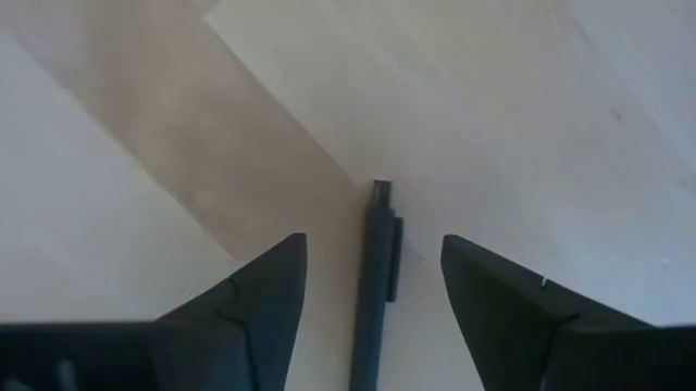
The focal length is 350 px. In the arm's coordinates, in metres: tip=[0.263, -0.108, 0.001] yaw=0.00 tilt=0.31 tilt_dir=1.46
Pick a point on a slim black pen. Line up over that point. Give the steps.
Slim black pen: at (374, 293)
Spot straight below the gripper: (377, 247)
Offset right in the image ≈ -0.001 m
Offset up in the image ≈ -0.016 m
Image right, in the arm's axes = (cos(yaw), sin(yaw)) = (cos(0.00), sin(0.00)) = (1.000, 0.000)
Image up, in the arm's axes = (-sin(yaw), cos(yaw)) = (0.000, 1.000)
Move = offset right × image right + offset up × image up = -0.001 × (1.000, 0.000) + (-0.016) × (0.000, 1.000) = (-0.001, -0.016) m
New position = tip + move = (0.263, -0.108) + (-0.001, -0.016) = (0.262, -0.124) m
Length of the move = √((-0.001)² + (-0.016)²) = 0.016 m
Already lined up (within 0.02 m)? 0.016 < 0.02, so yes
